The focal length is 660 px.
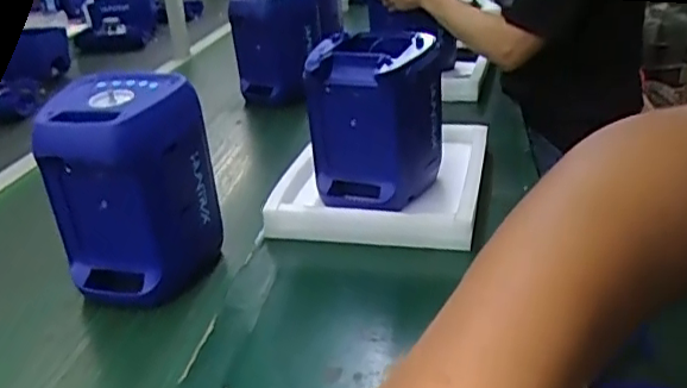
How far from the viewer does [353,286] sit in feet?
2.862

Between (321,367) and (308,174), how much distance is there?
372 millimetres

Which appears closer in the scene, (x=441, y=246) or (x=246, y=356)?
(x=246, y=356)

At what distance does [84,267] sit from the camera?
2.730 feet

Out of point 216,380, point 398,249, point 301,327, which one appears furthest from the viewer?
point 398,249

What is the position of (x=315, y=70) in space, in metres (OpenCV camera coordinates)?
(-0.038, -0.169, 0.913)

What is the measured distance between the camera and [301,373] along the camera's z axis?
683 millimetres

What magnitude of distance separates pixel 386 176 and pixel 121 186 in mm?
357

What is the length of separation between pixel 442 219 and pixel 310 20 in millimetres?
857

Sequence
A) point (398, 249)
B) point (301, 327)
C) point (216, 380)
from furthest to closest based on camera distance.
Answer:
point (398, 249) > point (301, 327) > point (216, 380)

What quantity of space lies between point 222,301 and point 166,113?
23.0cm

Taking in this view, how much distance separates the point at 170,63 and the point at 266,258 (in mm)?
1399

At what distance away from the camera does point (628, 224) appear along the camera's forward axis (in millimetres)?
377

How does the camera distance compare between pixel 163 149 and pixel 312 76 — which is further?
pixel 312 76

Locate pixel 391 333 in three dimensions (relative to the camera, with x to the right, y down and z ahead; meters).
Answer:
(0.054, 0.156, 0.742)

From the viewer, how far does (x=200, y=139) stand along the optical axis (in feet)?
2.748

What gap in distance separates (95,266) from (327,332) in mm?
308

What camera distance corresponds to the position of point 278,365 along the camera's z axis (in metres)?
0.693

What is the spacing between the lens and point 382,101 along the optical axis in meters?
0.873

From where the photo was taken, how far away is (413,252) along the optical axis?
2.895ft

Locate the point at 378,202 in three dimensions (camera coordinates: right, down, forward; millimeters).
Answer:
(53, 13, 996)

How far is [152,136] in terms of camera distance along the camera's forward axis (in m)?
0.768
